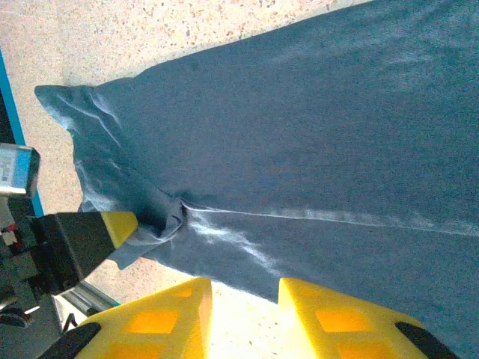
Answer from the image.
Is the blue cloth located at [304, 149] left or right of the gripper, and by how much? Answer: That's 0.042 metres right.
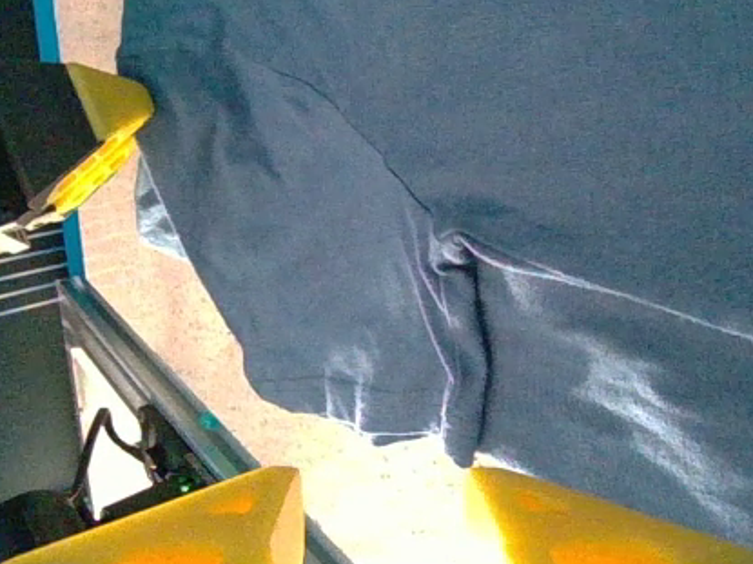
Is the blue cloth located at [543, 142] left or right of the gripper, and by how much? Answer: That's 0.049 metres right.
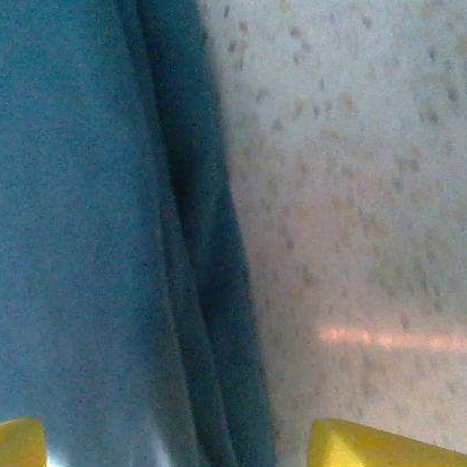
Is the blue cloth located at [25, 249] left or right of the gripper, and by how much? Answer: That's 0.048 metres left.
